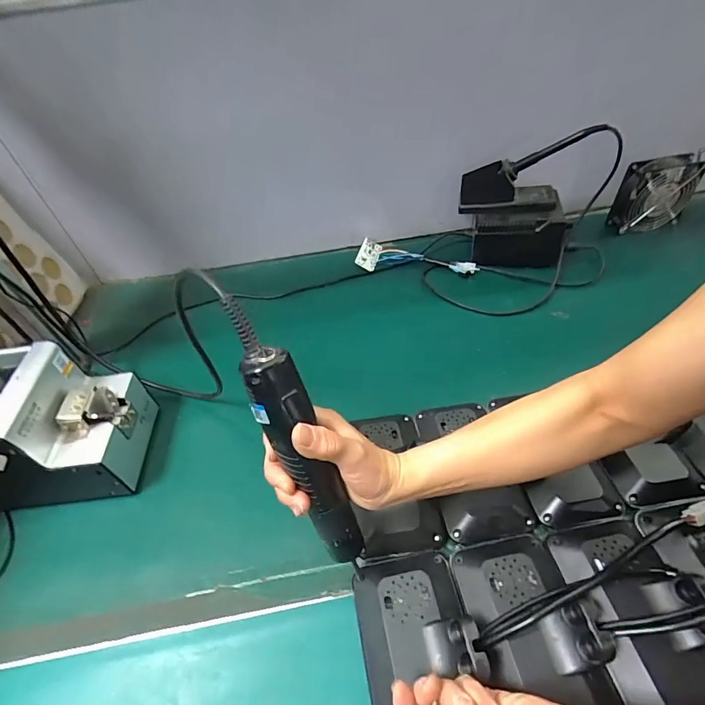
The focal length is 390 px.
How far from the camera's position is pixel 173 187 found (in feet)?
2.316

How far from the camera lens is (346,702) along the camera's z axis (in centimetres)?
31.7

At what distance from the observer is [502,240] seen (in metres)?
0.661

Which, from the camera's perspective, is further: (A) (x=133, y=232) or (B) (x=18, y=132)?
(A) (x=133, y=232)

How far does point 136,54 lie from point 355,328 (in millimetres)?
473

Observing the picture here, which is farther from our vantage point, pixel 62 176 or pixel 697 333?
pixel 62 176

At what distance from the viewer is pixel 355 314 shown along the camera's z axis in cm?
64.5

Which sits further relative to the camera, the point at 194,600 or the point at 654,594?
the point at 194,600

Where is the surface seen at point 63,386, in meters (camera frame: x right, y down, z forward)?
(-0.326, 0.039, 0.442)

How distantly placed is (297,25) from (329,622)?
0.744m

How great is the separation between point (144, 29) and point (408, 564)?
2.276ft

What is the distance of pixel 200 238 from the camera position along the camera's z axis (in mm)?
793

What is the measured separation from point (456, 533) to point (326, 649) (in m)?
0.158

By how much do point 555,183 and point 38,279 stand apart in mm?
894

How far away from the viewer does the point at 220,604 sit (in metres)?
0.378

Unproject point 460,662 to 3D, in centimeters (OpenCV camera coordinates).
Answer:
(8.2, 23.6, 29.9)

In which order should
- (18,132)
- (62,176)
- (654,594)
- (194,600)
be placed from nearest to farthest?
(654,594) → (194,600) → (18,132) → (62,176)

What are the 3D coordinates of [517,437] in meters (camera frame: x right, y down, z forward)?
(0.134, 0.070, 0.319)

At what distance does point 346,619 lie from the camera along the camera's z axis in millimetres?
361

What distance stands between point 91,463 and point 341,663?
309 mm

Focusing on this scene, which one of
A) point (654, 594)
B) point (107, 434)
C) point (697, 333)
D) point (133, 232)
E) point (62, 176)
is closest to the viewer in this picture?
point (697, 333)

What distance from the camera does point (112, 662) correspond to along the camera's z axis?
1.157ft

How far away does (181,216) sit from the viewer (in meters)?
0.754
